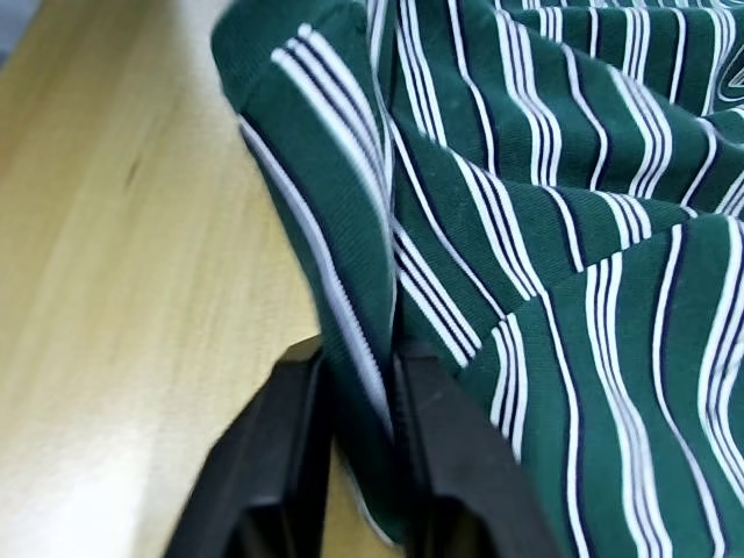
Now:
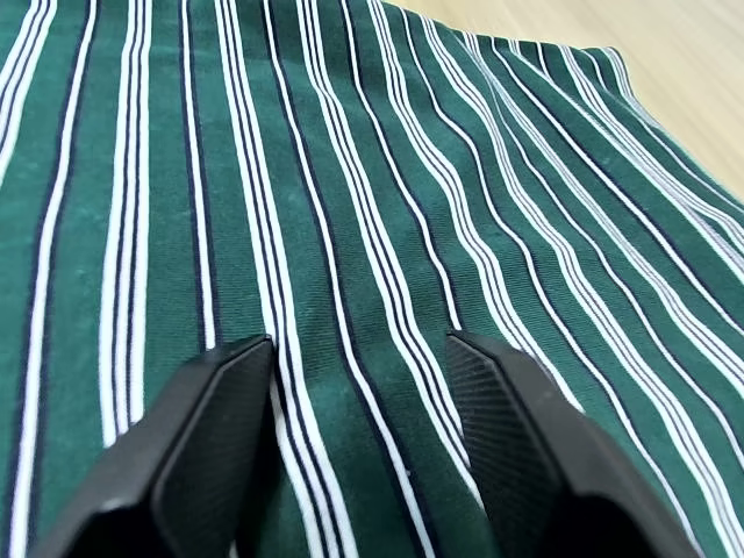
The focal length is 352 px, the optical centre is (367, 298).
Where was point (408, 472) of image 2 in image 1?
moved
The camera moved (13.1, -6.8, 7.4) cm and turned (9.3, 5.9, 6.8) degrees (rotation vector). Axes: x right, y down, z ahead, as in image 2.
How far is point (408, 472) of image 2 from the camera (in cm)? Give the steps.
Same point in image 1: it moved, so can't triangulate
Depth by eye ≈ 8.8 cm
